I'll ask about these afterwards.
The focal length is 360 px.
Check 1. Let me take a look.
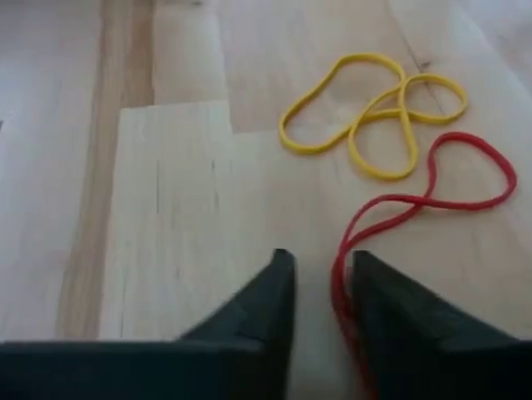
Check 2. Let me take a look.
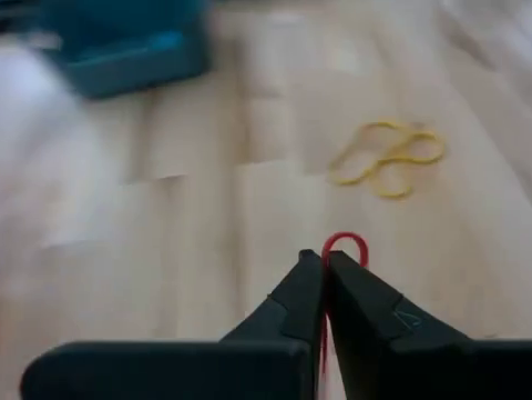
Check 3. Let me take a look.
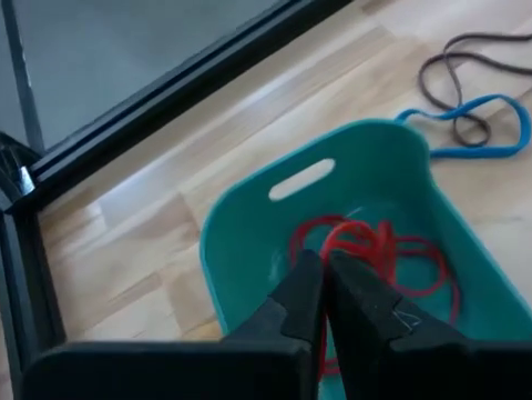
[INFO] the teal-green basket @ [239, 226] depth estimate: 16.6 centimeters
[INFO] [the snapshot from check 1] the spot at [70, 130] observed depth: 13.7 centimeters
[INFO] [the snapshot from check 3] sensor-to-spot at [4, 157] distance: 26.2 centimeters
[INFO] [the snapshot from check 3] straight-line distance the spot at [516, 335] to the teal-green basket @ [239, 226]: 12.2 centimeters
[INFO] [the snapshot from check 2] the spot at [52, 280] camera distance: 22.6 centimeters
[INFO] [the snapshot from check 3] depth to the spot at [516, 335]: 13.2 centimeters
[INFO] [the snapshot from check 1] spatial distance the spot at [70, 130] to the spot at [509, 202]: 16.0 centimeters
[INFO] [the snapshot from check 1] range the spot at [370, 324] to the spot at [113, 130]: 11.2 centimeters
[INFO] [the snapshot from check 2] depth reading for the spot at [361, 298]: 7.3 centimeters
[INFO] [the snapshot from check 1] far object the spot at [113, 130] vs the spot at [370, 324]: the spot at [113, 130]
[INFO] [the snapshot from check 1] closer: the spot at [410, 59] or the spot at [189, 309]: the spot at [189, 309]
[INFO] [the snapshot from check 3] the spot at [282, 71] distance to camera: 25.4 centimeters
